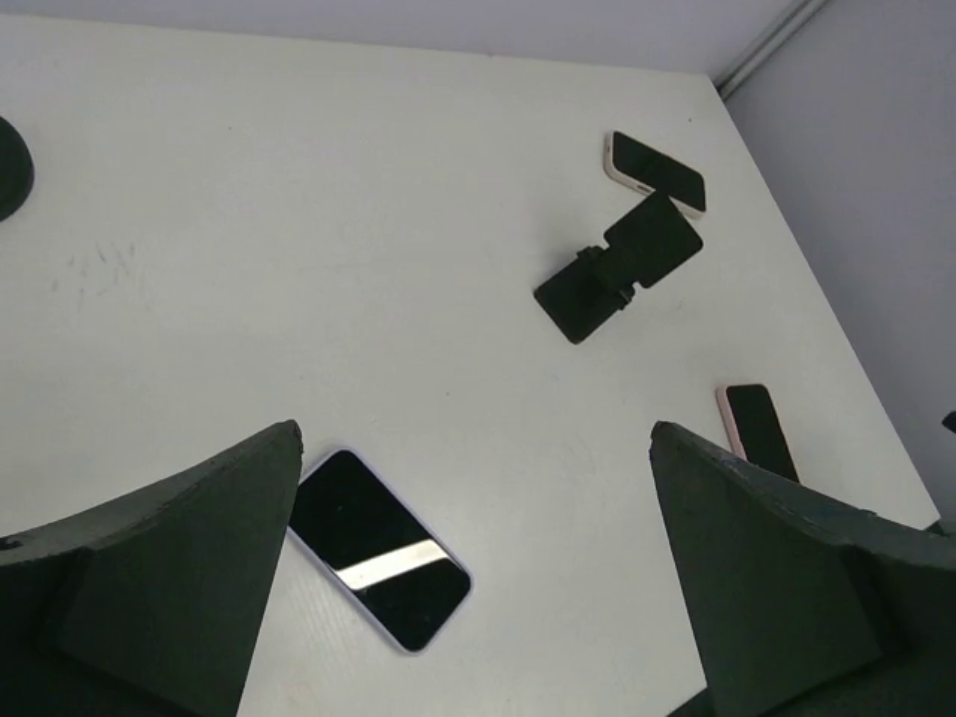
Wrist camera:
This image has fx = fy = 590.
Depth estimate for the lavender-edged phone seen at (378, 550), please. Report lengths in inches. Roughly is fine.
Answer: I'd say 17 in.
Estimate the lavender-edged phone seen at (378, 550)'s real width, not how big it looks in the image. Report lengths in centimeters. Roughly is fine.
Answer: I'd estimate 7 cm.
